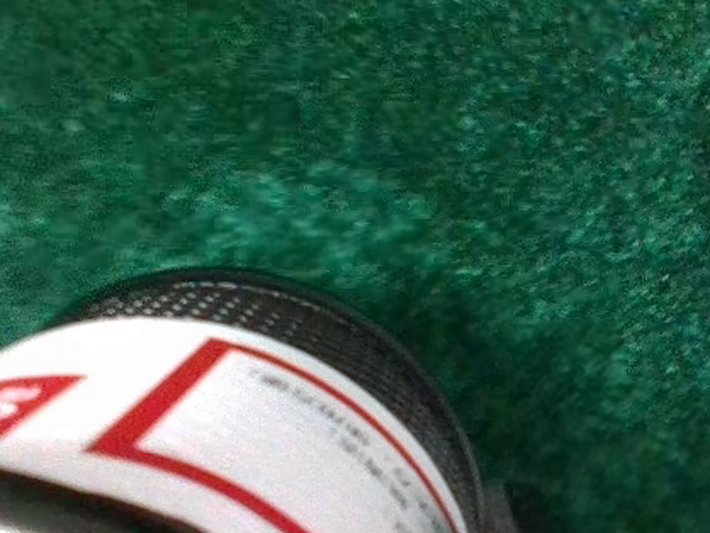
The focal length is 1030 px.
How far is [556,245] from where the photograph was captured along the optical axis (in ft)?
0.754

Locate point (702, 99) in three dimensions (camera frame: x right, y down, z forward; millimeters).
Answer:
(75, -36, 223)

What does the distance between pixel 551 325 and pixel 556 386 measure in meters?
0.015

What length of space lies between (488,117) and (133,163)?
0.076 m

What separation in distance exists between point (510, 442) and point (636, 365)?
34 millimetres

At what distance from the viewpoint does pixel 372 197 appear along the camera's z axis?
0.226 meters

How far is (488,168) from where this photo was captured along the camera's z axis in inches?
8.87

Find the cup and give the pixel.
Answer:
[253,465]

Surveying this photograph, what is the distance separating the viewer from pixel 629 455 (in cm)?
24.2

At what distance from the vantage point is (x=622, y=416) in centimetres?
24.0

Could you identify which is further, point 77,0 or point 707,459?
point 707,459

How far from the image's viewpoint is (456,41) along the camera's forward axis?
21.9 centimetres

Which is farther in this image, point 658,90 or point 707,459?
point 707,459

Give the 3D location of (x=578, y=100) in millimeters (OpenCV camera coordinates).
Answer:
(48, -36, 222)

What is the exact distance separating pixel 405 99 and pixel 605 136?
45 mm

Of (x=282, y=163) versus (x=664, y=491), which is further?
(x=664, y=491)

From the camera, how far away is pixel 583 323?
9.22 inches

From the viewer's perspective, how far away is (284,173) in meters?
0.225
